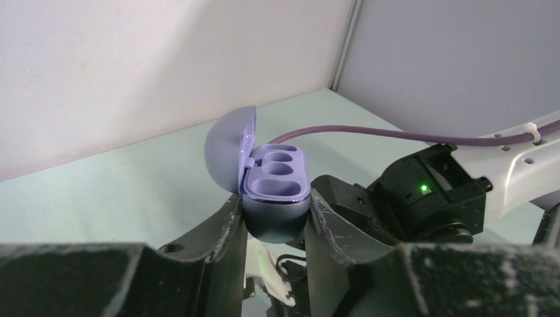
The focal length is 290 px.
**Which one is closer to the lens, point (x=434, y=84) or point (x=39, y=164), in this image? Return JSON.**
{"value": "point (x=39, y=164)"}

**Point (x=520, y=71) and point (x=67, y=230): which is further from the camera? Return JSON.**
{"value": "point (x=520, y=71)"}

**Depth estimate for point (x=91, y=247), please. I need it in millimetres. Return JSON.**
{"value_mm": 34}

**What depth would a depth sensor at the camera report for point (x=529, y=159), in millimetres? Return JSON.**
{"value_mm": 225}

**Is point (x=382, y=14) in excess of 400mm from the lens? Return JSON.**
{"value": true}

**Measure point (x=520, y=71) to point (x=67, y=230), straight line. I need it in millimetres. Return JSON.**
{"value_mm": 986}

